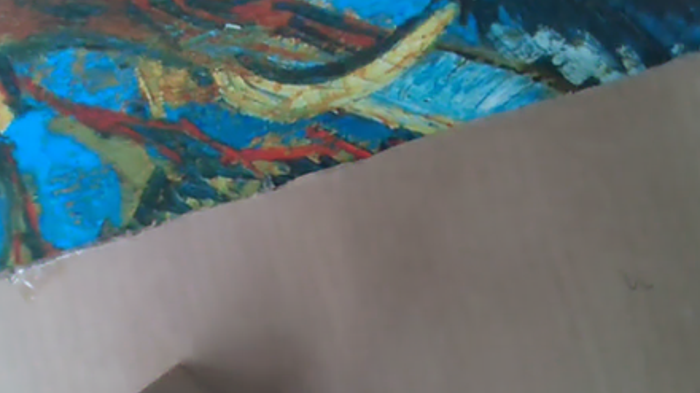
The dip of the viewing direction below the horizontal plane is 87 deg.
